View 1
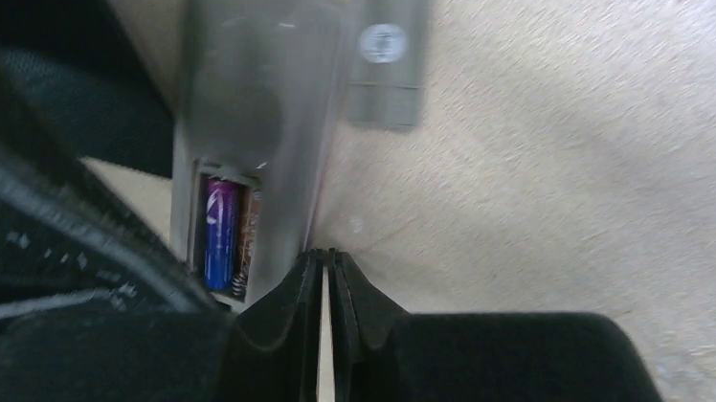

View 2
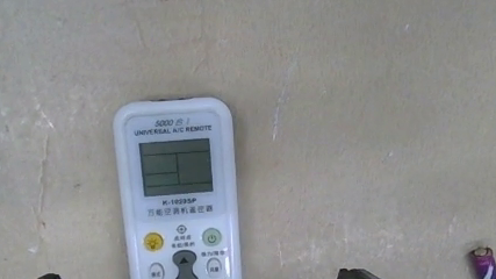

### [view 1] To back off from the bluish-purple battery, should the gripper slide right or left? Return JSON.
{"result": "right"}

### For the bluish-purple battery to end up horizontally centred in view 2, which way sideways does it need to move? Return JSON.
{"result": "left"}

